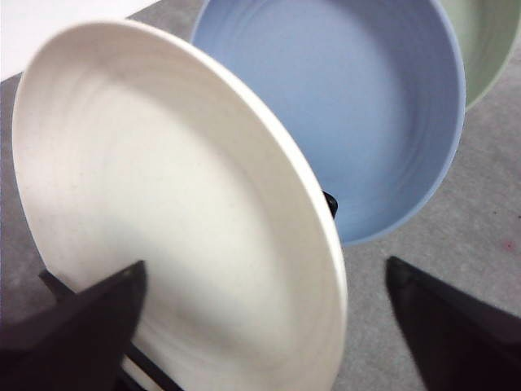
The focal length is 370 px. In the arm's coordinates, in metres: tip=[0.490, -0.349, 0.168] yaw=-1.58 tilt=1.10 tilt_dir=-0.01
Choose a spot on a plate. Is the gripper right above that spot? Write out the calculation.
Plate: pixel (151, 159)
Where the gripper would land: (267, 309)
Error right in the image ≈ -0.055 m
Error up in the image ≈ 0.064 m
Image right, in the arm's axes = (cos(yaw), sin(yaw)) = (cos(-1.58), sin(-1.58)) = (-0.009, -1.000)
Image up, in the arm's axes = (-sin(yaw), cos(yaw)) = (1.000, -0.009)
Move = error right * image right + error up * image up = -0.055 * (-0.009, -1.000) + 0.064 * (1.000, -0.009) = (0.064, 0.054) m
Target = tip + move = (0.490, -0.349) + (0.064, 0.054) = (0.554, -0.295) m
Distance to move = sqrt(0.064^2 + 0.054^2) = 0.084 m
Lined up (within 0.02 m)? 0.084 >= 0.02, so no
